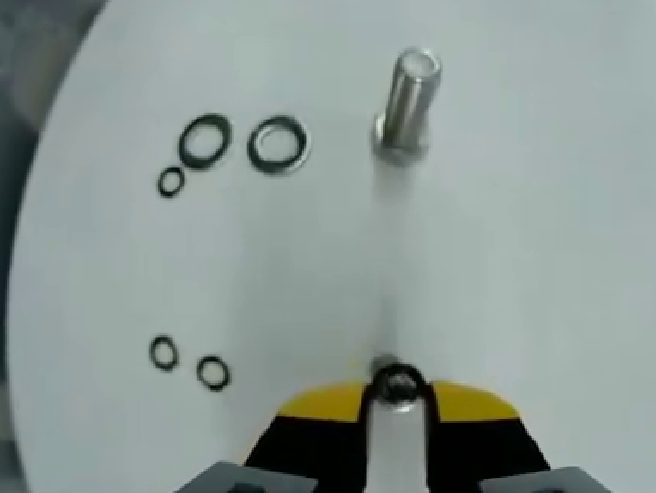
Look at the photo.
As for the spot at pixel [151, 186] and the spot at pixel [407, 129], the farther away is the spot at pixel [151, 186].
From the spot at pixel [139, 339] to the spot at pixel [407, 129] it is 17.7 cm.
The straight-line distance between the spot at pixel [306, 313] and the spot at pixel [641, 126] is 26.7 cm.
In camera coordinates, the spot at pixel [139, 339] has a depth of 17.8 cm.
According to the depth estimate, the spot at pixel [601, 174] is 17.9 cm from the camera.
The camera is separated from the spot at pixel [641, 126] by 18.4 cm.
